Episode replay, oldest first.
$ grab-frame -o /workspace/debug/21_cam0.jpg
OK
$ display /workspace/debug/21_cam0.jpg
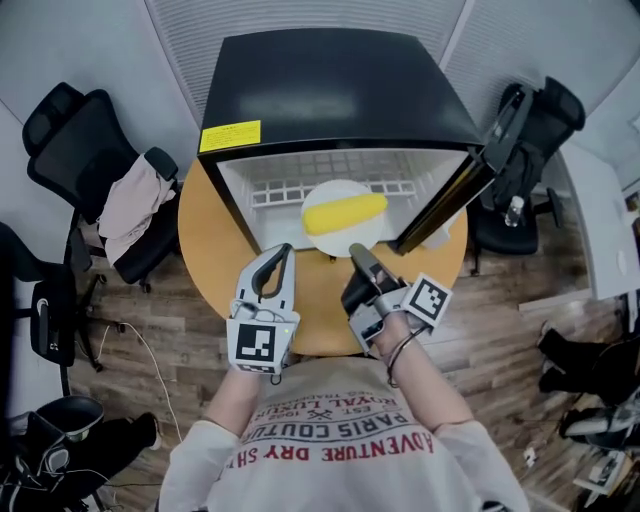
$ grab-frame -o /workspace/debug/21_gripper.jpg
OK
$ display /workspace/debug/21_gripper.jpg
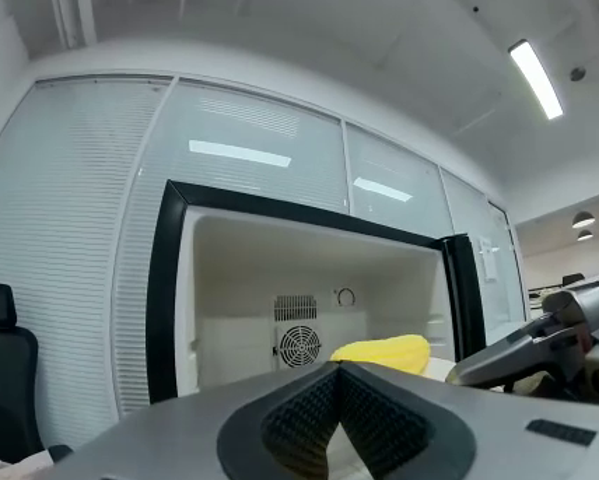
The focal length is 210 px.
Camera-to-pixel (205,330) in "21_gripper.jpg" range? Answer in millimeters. 319
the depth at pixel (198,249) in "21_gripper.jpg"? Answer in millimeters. 208
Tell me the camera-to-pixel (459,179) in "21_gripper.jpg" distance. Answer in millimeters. 1823
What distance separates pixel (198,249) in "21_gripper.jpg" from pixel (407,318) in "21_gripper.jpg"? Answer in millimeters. 362
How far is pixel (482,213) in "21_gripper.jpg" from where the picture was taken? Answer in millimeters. 1851
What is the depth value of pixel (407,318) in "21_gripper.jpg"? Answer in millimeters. 346
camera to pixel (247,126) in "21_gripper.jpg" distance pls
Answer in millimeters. 1080
